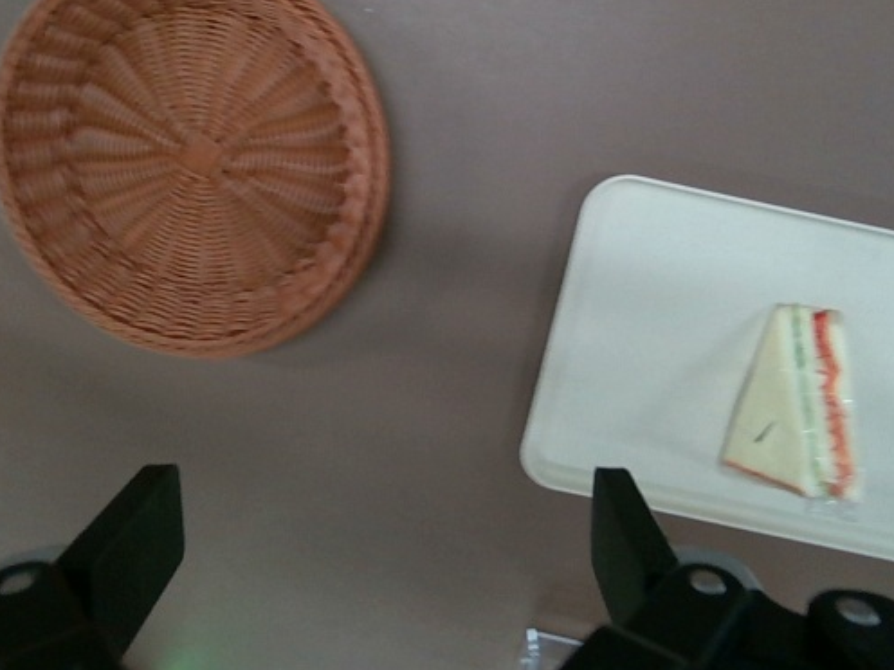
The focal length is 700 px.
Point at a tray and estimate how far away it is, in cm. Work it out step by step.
Pixel: (656, 332)
Endpoints: (751, 530), (817, 216)
Span in the image = √((817 − 751)² + (530 − 216)²) = 321 px
True span ≈ 26.8 cm
Depth = focal length × true span / span in the image = 700 × 26.8 / 321 = 58.4 cm
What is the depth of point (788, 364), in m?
0.519
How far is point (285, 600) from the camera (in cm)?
62.8
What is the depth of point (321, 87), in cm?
51.5
